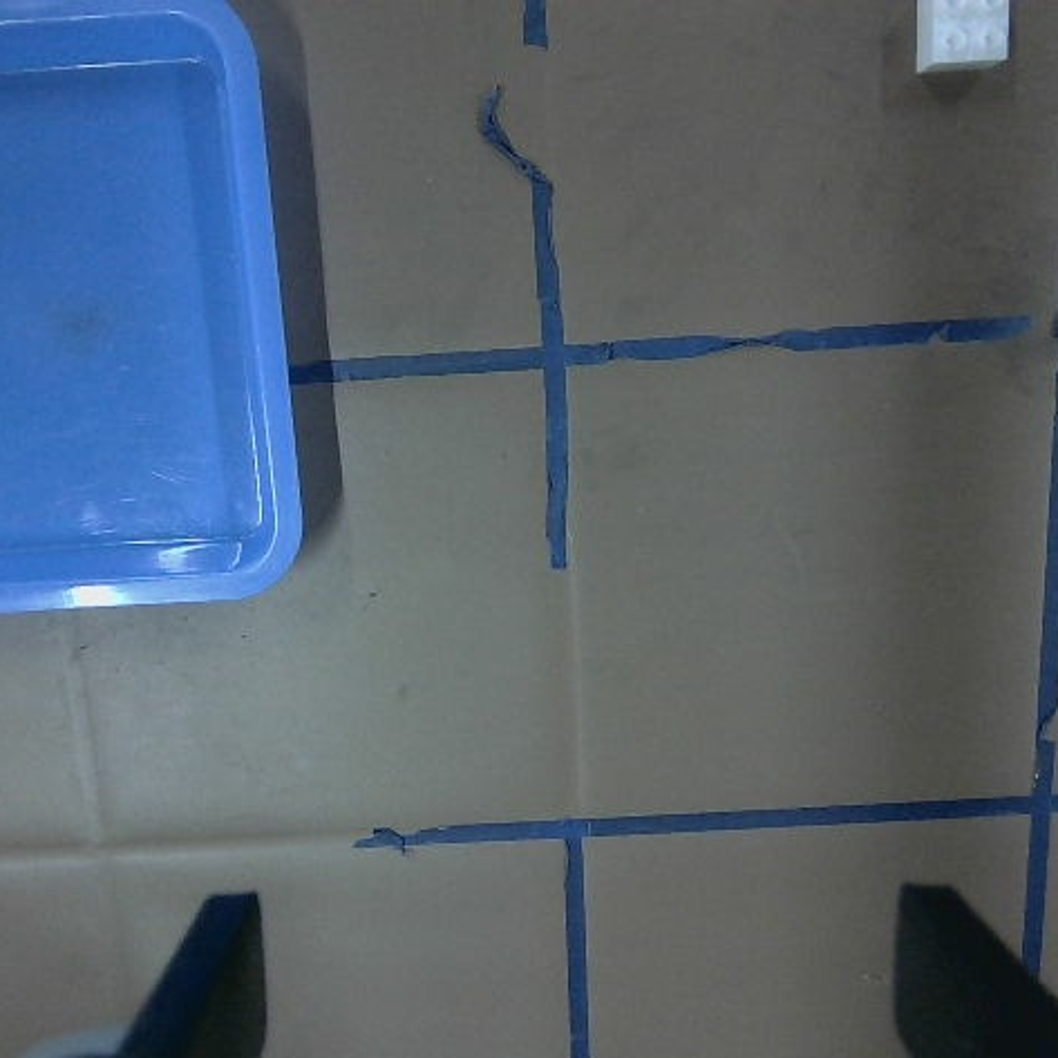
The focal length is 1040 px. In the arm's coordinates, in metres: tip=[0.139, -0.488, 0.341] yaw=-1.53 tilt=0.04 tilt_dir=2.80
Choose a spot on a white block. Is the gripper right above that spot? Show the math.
White block: at (962, 32)
Going straight down, the gripper lands at: (533, 552)
Error right in the picture ≈ 0.182 m
Error up in the picture ≈ 0.221 m
Picture right, in the arm's axes = (cos(yaw), sin(yaw)) = (cos(-1.53), sin(-1.53)) = (0.041, -0.999)
Picture up, in the arm's axes = (-sin(yaw), cos(yaw)) = (0.999, 0.041)
Move = error right · picture right + error up · picture up = 0.182 · (0.041, -0.999) + 0.221 · (0.999, 0.041) = (0.228, -0.173) m
Target = tip + move = (0.139, -0.488) + (0.228, -0.173) = (0.367, -0.661) m
Length of the move = √(0.228² + (-0.173)²) = 0.286 m
Lined up (within 0.02 m)? 0.286 ≥ 0.02, so no
